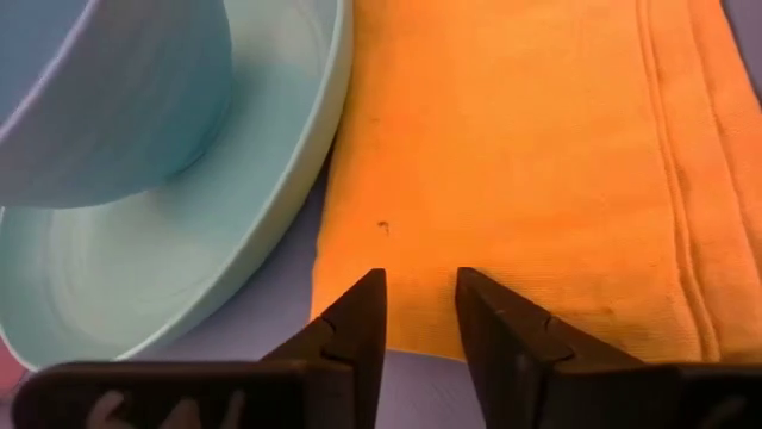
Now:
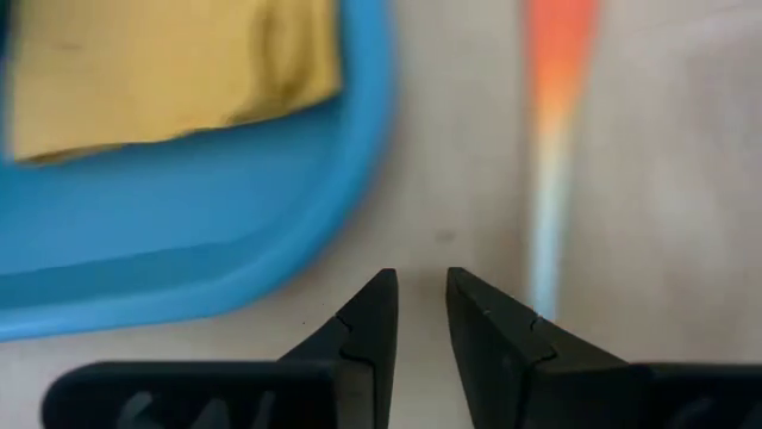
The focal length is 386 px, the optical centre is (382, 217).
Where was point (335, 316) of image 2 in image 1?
on the gripper
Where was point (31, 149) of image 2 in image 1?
hidden
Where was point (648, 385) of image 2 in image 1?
on the gripper
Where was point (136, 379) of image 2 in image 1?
on the gripper
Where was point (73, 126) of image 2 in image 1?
hidden
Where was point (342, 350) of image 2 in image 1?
on the gripper
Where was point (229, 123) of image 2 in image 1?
hidden
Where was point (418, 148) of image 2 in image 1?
out of view
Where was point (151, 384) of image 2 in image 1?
on the gripper
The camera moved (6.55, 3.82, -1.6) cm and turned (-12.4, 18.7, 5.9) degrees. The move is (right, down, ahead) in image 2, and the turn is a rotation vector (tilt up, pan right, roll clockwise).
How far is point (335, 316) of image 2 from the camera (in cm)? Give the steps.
Same point in image 1: it moves with the camera, so can't triangulate
Depth by eye ≈ 7.4 cm
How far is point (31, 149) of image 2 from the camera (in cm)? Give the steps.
Same point in image 1: hidden, so can't triangulate
Depth by eye ≈ 13.2 cm
